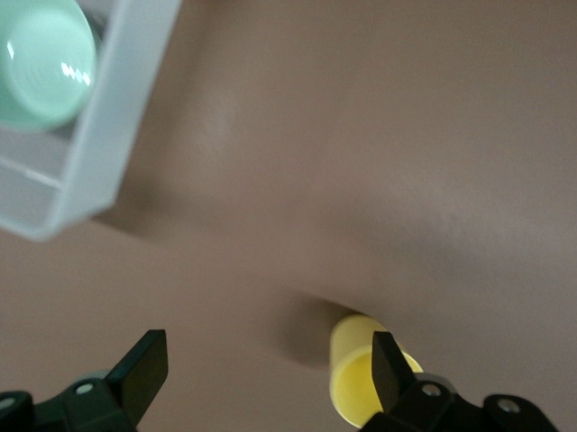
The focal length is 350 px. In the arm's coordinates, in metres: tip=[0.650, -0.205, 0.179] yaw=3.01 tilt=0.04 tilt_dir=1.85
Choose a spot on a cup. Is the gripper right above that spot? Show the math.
Cup: pixel (47, 36)
Spot straight below the gripper: (278, 261)
Error right in the picture: about -0.200 m
Error up in the picture: about 0.212 m
Picture right, in the arm's axes = (cos(yaw), sin(yaw)) = (cos(3.01), sin(3.01)) = (-0.991, 0.131)
Picture up, in the arm's axes = (-sin(yaw), cos(yaw)) = (-0.131, -0.991)
Move = error right * picture right + error up * picture up = -0.200 * (-0.991, 0.131) + 0.212 * (-0.131, -0.991) = (0.170, -0.236) m
New position = tip + move = (0.650, -0.205) + (0.170, -0.236) = (0.820, -0.441) m
Distance to move = sqrt(0.170^2 + (-0.236)^2) = 0.291 m
Lined up (within 0.02 m)? 0.291 >= 0.02, so no
